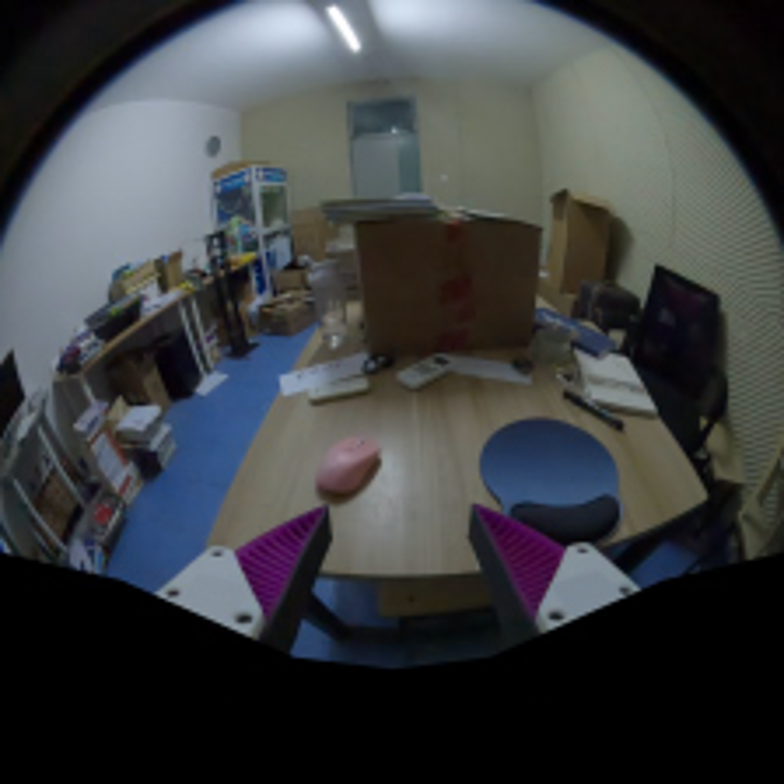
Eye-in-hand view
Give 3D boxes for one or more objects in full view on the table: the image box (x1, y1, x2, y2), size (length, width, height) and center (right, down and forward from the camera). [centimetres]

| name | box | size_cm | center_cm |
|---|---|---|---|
| pink computer mouse | [315, 438, 382, 494] | [10.1, 5.8, 3.5] | [-6.1, 10.4, 42.0] |

